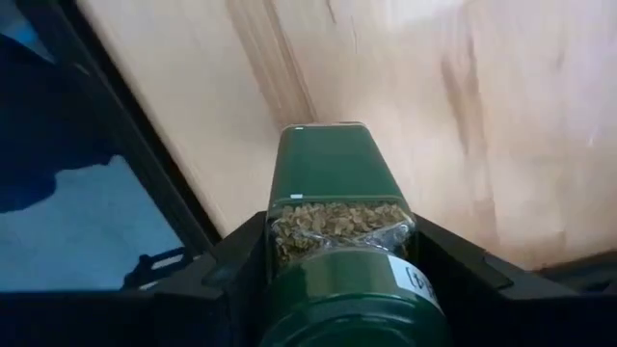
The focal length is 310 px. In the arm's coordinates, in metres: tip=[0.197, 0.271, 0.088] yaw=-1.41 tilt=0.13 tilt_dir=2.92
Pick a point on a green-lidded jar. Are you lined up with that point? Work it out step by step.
Green-lidded jar: at (332, 208)
Spot straight below the gripper: (334, 132)
Offset right in the image ≈ -0.003 m
Offset up in the image ≈ 0.018 m, ignoring height (the point only appears below the landing spot because of the viewpoint)
Image right, in the arm's axes = (cos(yaw), sin(yaw)) = (cos(-1.41), sin(-1.41)) = (0.160, -0.987)
Image up, in the arm's axes = (-sin(yaw), cos(yaw)) = (0.987, 0.160)
Move = offset right × image right + offset up × image up = -0.003 × (0.160, -0.987) + 0.018 × (0.987, 0.160) = (0.017, 0.006) m
Goal = tip + move = (0.197, 0.271) + (0.017, 0.006) = (0.214, 0.277) m
Length of the move = √(0.017² + 0.006²) = 0.018 m
Lined up (within 0.02 m)? 0.018 < 0.02, so yes
